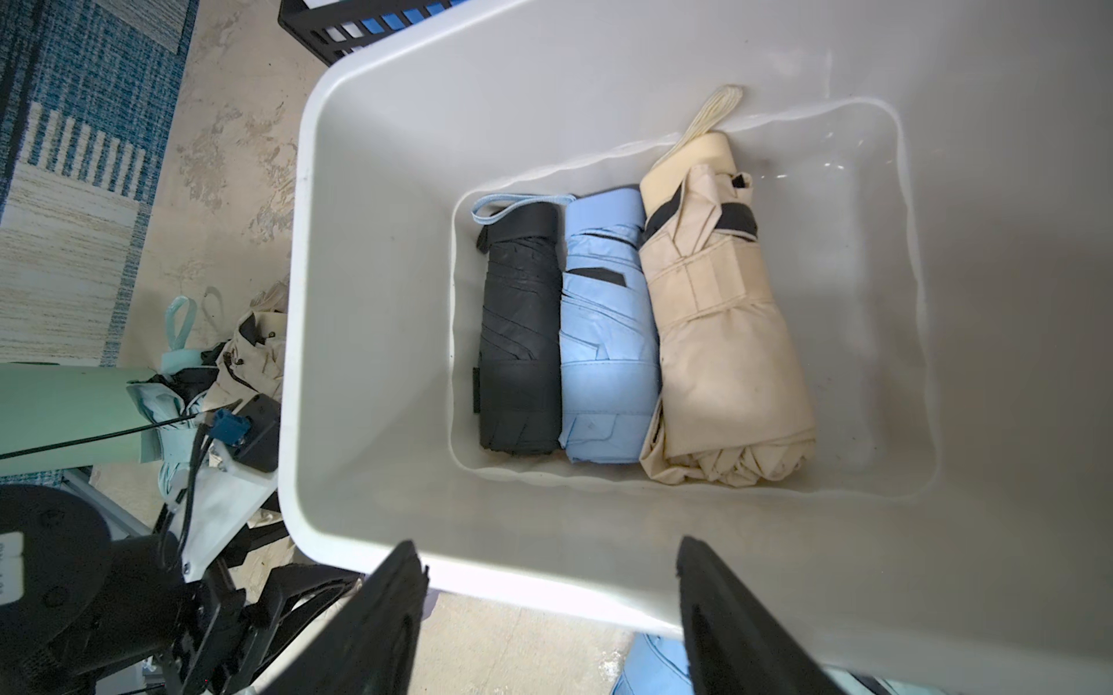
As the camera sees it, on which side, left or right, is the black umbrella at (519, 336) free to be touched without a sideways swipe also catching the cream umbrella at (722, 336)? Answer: left
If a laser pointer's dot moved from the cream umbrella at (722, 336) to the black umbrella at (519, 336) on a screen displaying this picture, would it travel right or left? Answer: left
